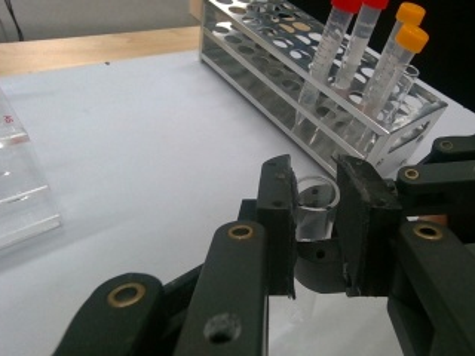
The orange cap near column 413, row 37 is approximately 0.8 inches in width.
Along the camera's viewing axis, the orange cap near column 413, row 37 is 8.7 inches out.
